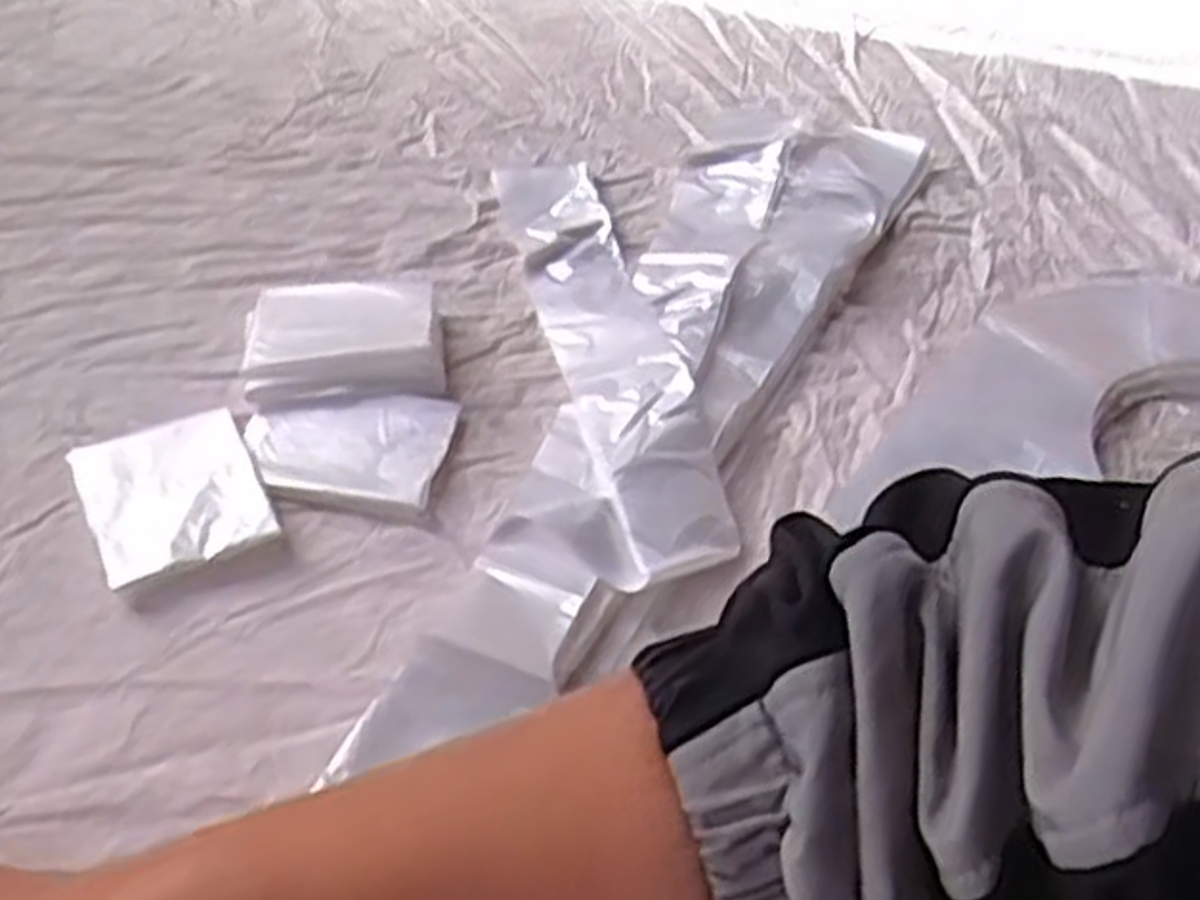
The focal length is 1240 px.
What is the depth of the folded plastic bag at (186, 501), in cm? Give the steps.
Edge pixels: (87, 528), (256, 470)
Actual size ≈ 7.1 cm
Size in the image = √((256 − 87)² + (528 − 470)²) = 179 px
Distance from the camera = focal length × actual size / size in the image = 1240 × 7.1 / 179 = 49.2 cm
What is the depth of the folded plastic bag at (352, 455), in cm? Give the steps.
Edge pixels: (242, 435), (445, 461)
Actual size ≈ 8.7 cm
Size in the image = √((445 − 242)² + (461 − 435)²) = 205 px
Distance from the camera = focal length × actual size / size in the image = 1240 × 8.7 / 205 = 52.6 cm
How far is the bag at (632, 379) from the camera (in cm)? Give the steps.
Edge pixels: (556, 168), (666, 582)
Actual size ≈ 20.3 cm
Size in the image = √((666 − 556)² + (582 − 168)²) = 428 px
Distance from the camera = focal length × actual size / size in the image = 1240 × 20.3 / 428 = 58.8 cm
